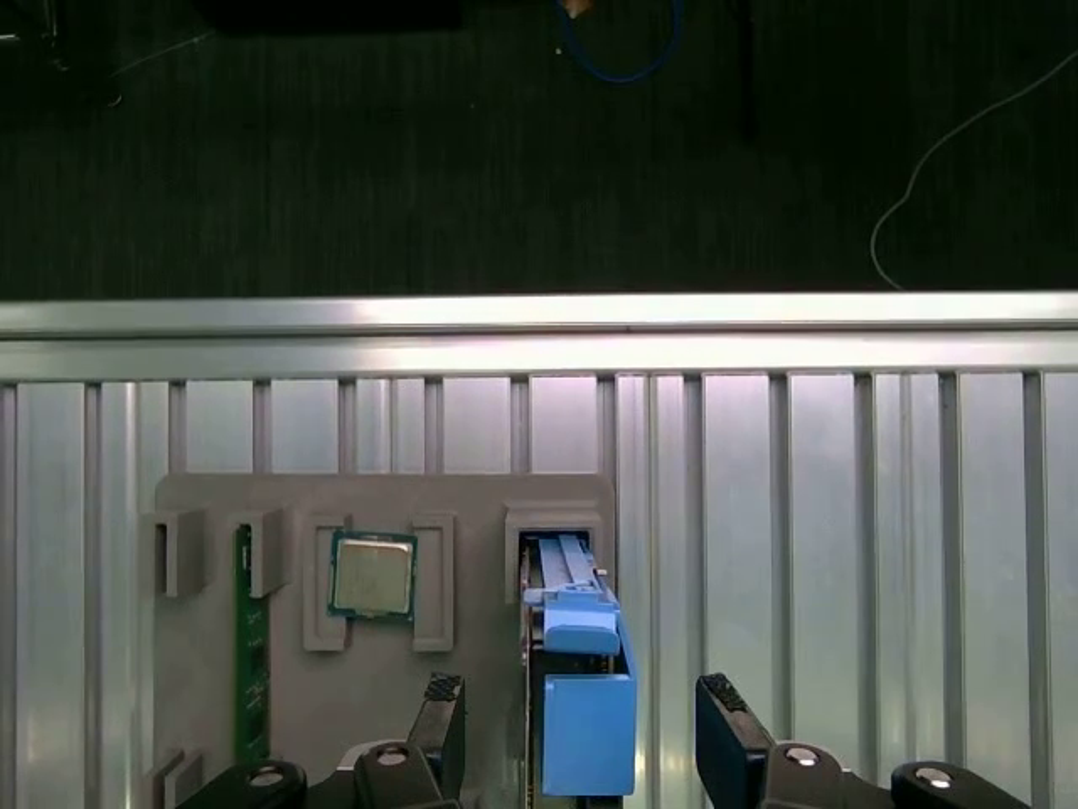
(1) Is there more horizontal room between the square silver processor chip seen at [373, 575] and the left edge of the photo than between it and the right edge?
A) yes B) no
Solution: B
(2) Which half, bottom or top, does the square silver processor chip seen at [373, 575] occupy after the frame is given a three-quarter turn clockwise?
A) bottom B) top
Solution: A
